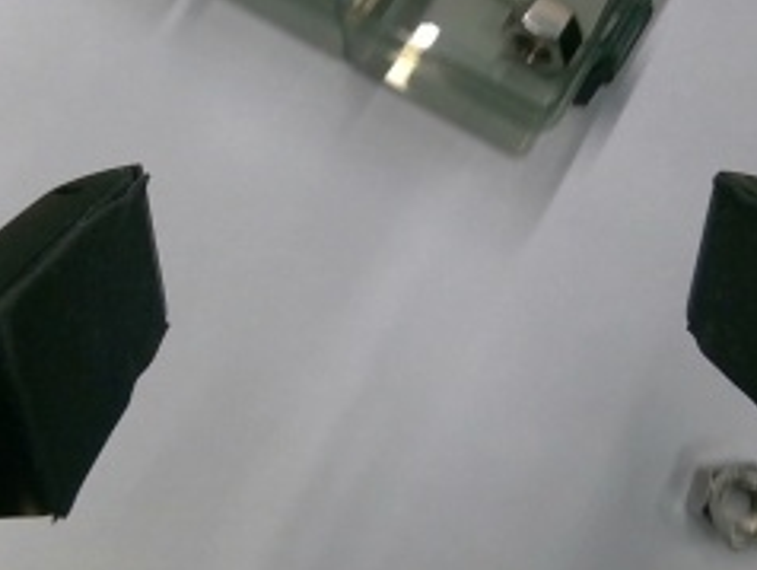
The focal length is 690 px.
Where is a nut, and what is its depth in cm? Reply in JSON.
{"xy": [539, 27], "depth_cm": 20.2}
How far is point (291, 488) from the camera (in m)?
0.198
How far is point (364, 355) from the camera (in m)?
0.205
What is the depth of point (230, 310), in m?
0.209
